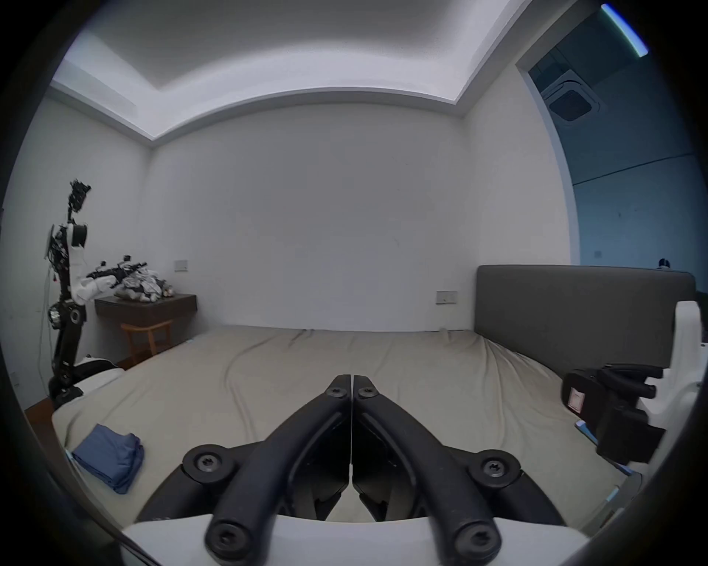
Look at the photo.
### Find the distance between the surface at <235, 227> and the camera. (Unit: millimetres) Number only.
1405

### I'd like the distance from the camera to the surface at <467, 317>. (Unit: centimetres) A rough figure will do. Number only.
148

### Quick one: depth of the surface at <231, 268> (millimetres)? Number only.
1430

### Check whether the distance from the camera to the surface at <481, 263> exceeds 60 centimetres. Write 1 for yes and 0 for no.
1

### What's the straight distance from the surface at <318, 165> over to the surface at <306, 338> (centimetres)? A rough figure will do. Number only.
123

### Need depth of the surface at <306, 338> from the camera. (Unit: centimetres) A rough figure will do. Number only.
129

